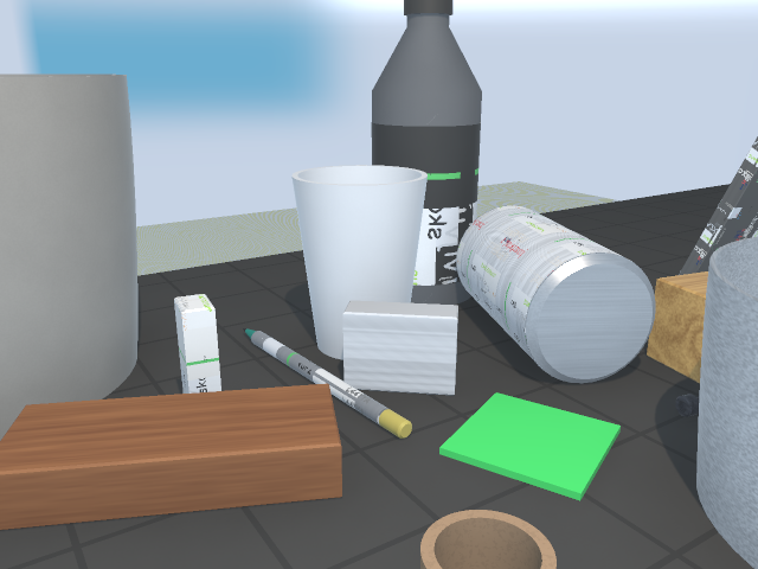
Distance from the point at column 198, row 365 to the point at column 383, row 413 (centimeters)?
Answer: About 8.0 centimeters.
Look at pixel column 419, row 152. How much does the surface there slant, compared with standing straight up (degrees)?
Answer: About 0°.
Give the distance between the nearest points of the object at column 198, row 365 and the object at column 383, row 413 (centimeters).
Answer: About 4.7 centimeters.
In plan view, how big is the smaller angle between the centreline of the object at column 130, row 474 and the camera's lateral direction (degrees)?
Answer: About 9°.
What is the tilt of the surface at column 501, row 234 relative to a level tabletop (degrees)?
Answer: About 38°.
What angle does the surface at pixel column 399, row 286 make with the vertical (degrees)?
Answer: About 7°.
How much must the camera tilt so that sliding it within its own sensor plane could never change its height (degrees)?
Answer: About 72°.
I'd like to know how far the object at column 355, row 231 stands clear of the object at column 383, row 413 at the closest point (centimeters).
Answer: About 1.7 centimeters.
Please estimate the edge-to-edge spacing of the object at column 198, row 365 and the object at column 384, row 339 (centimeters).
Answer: About 6.0 centimeters.
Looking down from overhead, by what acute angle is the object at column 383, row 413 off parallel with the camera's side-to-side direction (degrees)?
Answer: About 52°.
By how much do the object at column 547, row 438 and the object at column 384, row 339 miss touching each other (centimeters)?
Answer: About 1.7 centimeters.
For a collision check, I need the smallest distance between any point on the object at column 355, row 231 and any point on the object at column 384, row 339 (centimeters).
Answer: About 1.1 centimeters.
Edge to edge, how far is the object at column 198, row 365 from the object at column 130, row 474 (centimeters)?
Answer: About 0.6 centimeters.
